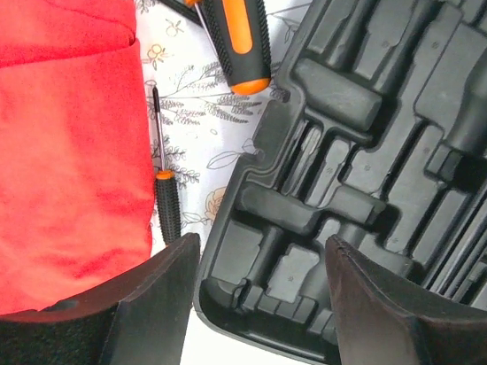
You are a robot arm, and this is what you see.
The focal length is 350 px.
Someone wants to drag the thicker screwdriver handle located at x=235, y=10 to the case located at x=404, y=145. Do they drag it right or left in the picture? right
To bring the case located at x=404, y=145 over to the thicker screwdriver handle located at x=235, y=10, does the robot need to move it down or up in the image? up
